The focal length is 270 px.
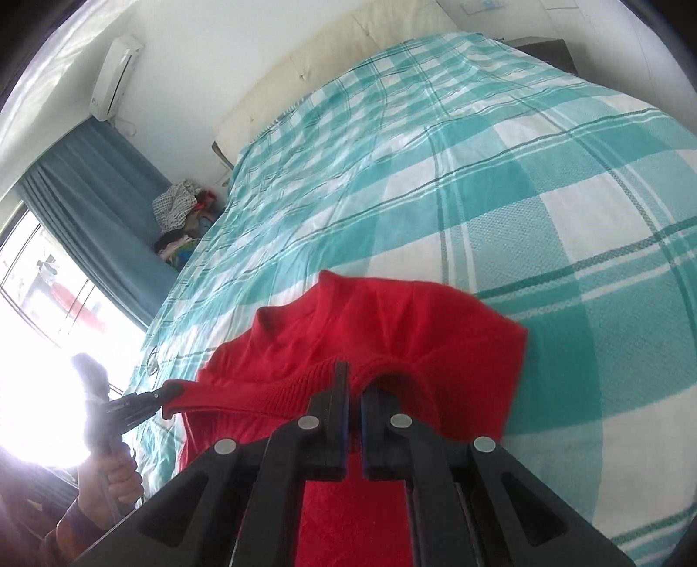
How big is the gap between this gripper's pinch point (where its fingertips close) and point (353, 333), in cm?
9.5

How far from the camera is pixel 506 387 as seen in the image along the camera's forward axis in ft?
0.42

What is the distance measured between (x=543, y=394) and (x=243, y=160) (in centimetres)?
173.7

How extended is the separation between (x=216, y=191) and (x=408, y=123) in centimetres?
207.9

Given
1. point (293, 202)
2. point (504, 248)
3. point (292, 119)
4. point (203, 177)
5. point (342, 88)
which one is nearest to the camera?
point (504, 248)

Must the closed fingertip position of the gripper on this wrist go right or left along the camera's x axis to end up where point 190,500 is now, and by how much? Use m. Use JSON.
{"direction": "left", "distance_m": 0.044}

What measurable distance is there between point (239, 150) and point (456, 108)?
1.57 meters

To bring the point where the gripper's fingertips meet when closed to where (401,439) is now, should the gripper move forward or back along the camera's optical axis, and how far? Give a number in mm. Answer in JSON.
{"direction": "back", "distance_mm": 57}

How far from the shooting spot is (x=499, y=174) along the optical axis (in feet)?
0.72

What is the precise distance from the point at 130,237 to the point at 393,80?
2.06 meters

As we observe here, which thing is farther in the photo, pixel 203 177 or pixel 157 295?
pixel 203 177

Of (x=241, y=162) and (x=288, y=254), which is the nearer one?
(x=288, y=254)

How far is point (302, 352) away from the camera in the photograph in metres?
0.26

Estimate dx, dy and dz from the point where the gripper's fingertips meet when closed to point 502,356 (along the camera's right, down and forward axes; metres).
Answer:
(0.087, -0.003, 0.008)

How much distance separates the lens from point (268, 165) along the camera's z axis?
3.956 feet

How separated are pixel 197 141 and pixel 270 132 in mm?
910

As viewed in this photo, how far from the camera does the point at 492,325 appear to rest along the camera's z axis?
150mm

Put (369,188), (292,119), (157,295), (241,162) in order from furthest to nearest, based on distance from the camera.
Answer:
1. (157,295)
2. (241,162)
3. (292,119)
4. (369,188)

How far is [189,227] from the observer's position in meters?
1.92

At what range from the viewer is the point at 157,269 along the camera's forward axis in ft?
5.48

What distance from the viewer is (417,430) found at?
74mm

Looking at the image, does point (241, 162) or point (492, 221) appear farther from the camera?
point (241, 162)

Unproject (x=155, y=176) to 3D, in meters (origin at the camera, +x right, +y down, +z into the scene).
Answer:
(-1.874, -1.173, 1.858)

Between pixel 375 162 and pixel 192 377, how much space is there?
52.8cm

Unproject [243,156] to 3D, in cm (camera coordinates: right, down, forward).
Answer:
(-66.2, -87.3, 138.2)

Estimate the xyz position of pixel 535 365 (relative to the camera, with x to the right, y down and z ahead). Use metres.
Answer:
(0.111, 0.040, 0.131)

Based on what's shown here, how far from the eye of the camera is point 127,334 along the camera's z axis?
62.77 inches
